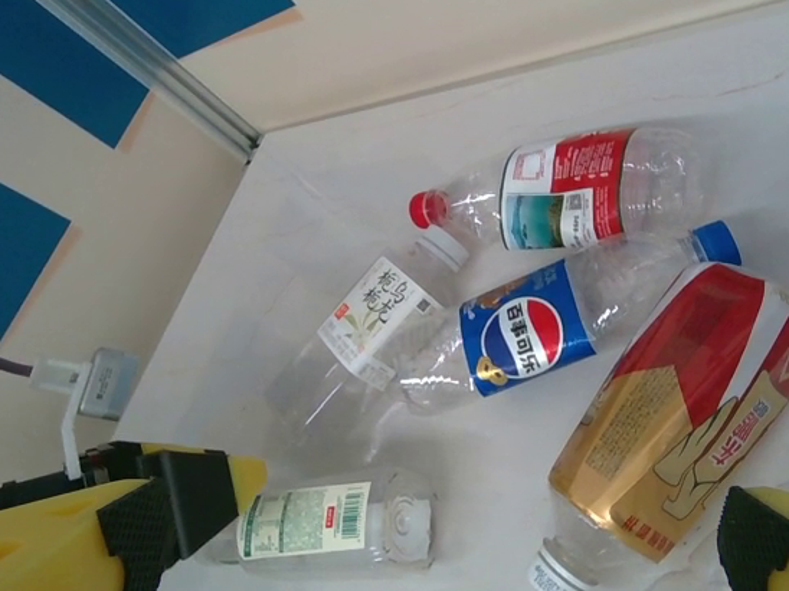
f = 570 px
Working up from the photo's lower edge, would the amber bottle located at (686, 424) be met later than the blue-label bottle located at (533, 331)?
no
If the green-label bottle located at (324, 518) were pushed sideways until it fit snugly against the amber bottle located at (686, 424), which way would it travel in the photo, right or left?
right
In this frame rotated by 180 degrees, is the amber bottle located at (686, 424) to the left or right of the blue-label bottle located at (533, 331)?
left
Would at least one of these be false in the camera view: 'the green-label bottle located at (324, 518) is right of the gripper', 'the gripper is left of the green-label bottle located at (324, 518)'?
yes
